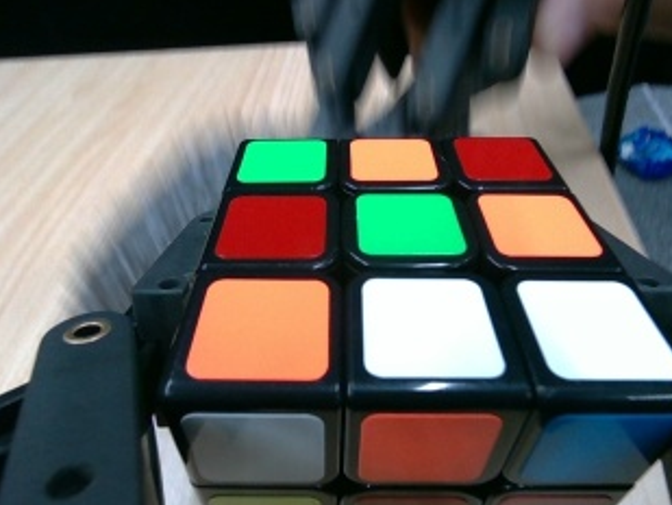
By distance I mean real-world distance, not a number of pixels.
The vector from the spot at pixel [22, 94] to the spot at pixel [546, 419] has a length of 507 millimetres.
Measured from the camera, the farther of the spot at pixel [383, 247] and the spot at pixel [22, 94] is the spot at pixel [22, 94].
The estimated depth of the spot at pixel [131, 390] from the camera is 61 millimetres.
The spot at pixel [214, 64] and the spot at pixel [20, 99] are 173 millimetres apart.
Out of the spot at pixel [546, 419] and the spot at pixel [214, 64], the one further from the camera is the spot at pixel [214, 64].
